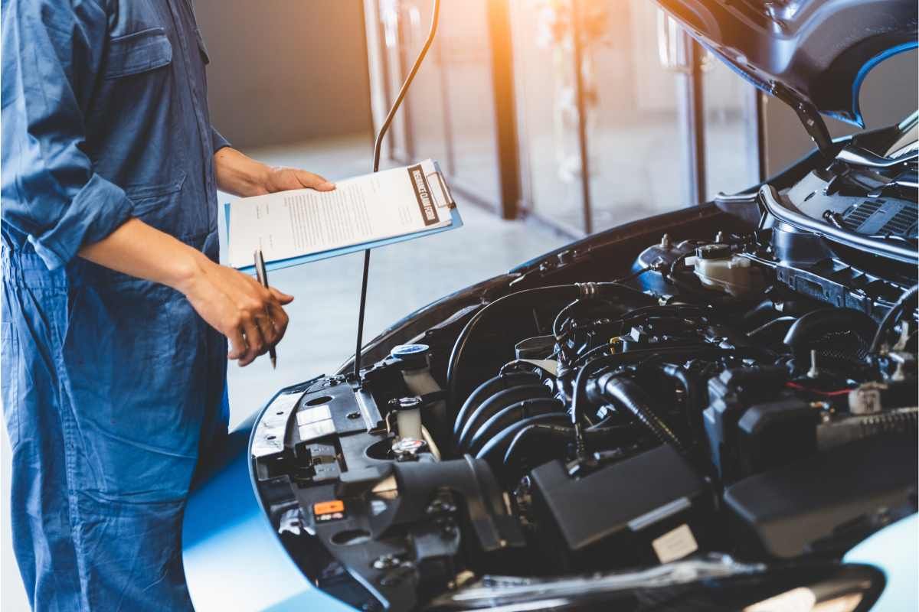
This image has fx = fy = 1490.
Work out which of the air intake hose at pixel (637, 406) and the white paper form at pixel (337, 215) is closer to the camera.
[A] the white paper form
[B] the air intake hose
=> [B] the air intake hose
Can you estimate how long the white paper form at pixel (337, 215) is?
[A] 29 cm
[B] 80 cm
[C] 48 cm
=> [A] 29 cm
Report the longest visible dimension of the clipboard at pixel (371, 244).
[A] 29 cm
[B] 60 cm
=> [A] 29 cm
Figure out the length of the ballpoint pen at pixel (265, 284).
[A] 21 cm
[B] 14 cm
=> [B] 14 cm
